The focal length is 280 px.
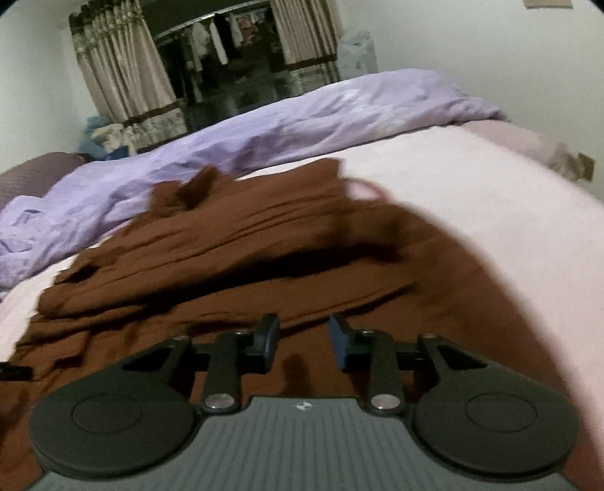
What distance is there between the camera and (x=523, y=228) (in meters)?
0.212

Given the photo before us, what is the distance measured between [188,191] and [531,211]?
476 mm

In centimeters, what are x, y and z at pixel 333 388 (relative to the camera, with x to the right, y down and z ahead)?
(1.5, 7.0, 13.4)

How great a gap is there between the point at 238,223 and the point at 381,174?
23.5 centimetres

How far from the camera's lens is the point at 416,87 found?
0.678m

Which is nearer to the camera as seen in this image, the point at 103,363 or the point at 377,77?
the point at 103,363

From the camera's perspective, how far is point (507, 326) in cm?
10.7

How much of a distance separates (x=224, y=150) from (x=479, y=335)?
572mm

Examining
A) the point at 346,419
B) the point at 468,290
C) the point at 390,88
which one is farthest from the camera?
the point at 390,88

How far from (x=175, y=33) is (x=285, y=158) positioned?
3104 millimetres

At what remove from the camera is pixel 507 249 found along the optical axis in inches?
7.87

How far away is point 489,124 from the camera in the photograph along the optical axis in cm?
50.3

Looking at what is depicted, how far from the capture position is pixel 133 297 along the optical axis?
0.218m

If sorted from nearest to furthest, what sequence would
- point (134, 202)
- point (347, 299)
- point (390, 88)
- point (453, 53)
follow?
point (347, 299) → point (134, 202) → point (390, 88) → point (453, 53)

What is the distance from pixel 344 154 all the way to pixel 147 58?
8.096ft

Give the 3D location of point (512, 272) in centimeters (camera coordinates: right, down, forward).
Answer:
(16.5, 1.6, 17.8)

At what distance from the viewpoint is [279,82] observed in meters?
3.035

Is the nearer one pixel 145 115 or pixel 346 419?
pixel 346 419

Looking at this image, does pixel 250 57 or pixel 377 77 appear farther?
pixel 250 57

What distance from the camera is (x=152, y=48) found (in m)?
1.752

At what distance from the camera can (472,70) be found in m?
1.020

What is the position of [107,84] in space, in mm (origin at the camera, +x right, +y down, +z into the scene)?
(-1827, -1564, 1789)

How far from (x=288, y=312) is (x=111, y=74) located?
112.36 inches
